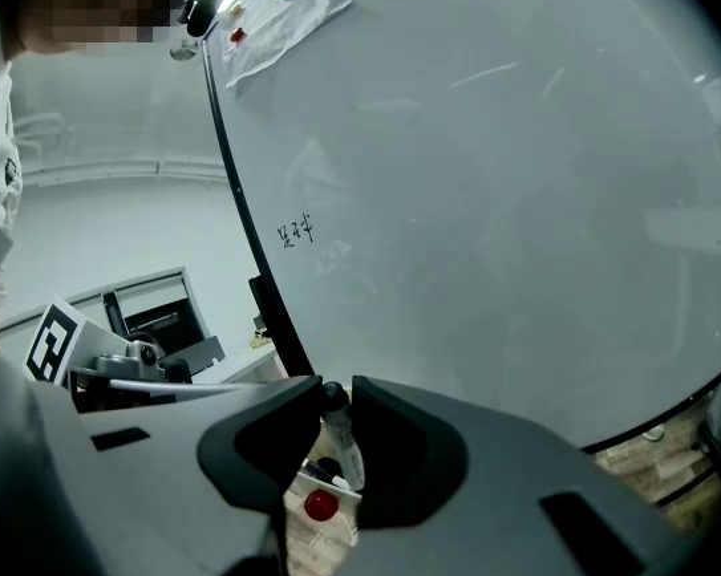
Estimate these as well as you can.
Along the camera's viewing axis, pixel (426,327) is 17.2 centimeters out.
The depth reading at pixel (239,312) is 201.0 centimeters.
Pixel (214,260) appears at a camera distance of 189.6 centimeters.
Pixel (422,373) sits 18.6 centimeters from the camera.
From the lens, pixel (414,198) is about 14.6 centimeters away.
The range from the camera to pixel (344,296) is 19.7 centimeters.
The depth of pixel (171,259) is 151.3 centimeters.
